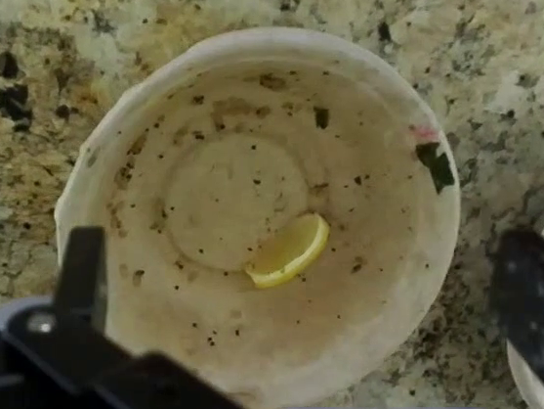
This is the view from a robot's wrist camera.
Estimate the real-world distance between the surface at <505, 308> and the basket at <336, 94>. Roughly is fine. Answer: Not in view
